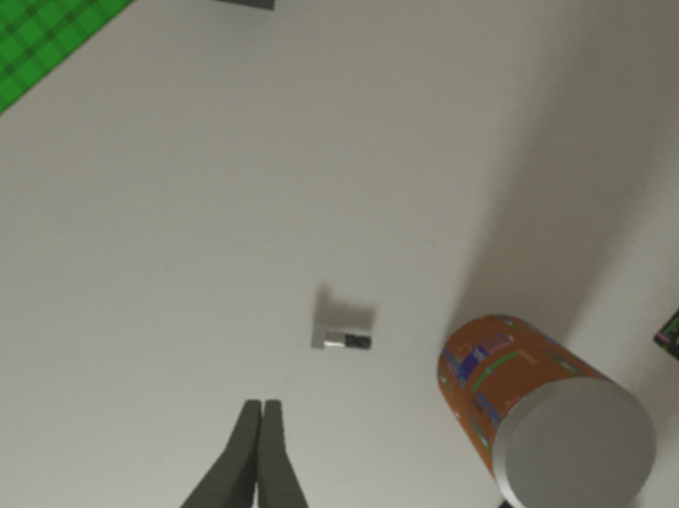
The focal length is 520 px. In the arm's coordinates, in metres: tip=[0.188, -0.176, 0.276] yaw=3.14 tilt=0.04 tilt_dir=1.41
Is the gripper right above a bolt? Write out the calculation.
Bolt: pixel (337, 339)
Spot straight below the gripper: (285, 282)
Gap right in the picture ~ 0.033 m
Gap up in the picture ~ -0.034 m
Picture right, in the arm's axes = (cos(yaw), sin(yaw)) = (cos(3.14), sin(3.14)) = (-1.000, 0.002)
Picture up, in the arm's axes = (-sin(yaw), cos(yaw)) = (-0.002, -1.000)
Move = gap right * picture right + gap up * picture up = 0.033 * (-1.000, 0.002) + (-0.034) * (-0.002, -1.000) = (-0.033, 0.034) m
New position = tip + move = (0.188, -0.176) + (-0.033, 0.034) = (0.155, -0.142) m
Length of the move = sqrt((-0.033)**2 + 0.034**2) = 0.047 m
Lined up (within 0.02 m)? 0.047 >= 0.02, so no
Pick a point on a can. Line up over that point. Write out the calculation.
Can: pixel (545, 422)
Spot straight below the gripper: (285, 282)
Gap right in the picture ~ 0.118 m
Gap up in the picture ~ -0.039 m
Picture right, in the arm's axes = (cos(yaw), sin(yaw)) = (cos(3.14), sin(3.14)) = (-1.000, 0.002)
Picture up, in the arm's axes = (-sin(yaw), cos(yaw)) = (-0.002, -1.000)
Move = gap right * picture right + gap up * picture up = 0.118 * (-1.000, 0.002) + (-0.039) * (-0.002, -1.000) = (-0.118, 0.039) m
New position = tip + move = (0.188, -0.176) + (-0.118, 0.039) = (0.070, -0.137) m
Length of the move = sqrt((-0.118)**2 + 0.039**2) = 0.124 m
Lined up already (within 0.02 m)? 0.124 >= 0.02, so no
